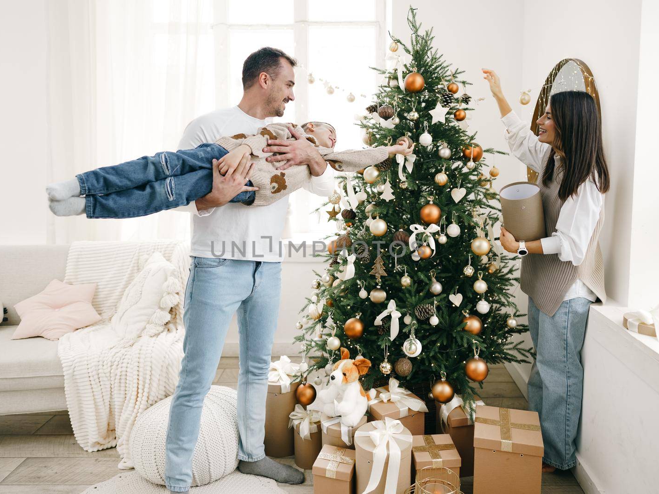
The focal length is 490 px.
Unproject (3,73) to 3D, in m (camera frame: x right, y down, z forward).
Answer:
(-2.19, -1.16, 3.20)

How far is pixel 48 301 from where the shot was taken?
2.58 metres

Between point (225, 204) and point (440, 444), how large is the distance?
3.75ft

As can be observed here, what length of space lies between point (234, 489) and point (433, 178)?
146 centimetres

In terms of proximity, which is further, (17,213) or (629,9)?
(17,213)

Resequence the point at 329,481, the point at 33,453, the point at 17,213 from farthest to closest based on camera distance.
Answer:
the point at 17,213 → the point at 33,453 → the point at 329,481

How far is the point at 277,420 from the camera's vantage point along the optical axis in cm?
211

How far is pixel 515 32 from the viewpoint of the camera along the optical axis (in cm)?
314

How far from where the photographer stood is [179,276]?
2.56 meters

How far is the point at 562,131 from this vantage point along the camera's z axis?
6.05 ft

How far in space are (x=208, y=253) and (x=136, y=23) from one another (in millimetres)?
2297

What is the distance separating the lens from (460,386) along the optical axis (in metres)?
2.04

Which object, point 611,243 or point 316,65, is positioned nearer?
point 611,243

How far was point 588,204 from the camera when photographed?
1751 millimetres

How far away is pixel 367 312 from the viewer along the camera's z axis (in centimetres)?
207

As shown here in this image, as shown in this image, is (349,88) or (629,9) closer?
(629,9)

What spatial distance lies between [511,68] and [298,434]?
102 inches

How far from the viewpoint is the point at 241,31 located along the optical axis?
3.48 meters

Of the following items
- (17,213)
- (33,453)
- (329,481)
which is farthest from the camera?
(17,213)

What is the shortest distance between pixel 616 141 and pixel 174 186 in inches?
63.6

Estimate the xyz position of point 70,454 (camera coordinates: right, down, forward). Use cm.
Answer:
(-115, 92, 212)

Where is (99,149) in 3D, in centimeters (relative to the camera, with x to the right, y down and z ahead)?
(-153, -65, 319)

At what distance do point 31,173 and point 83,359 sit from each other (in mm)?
1764
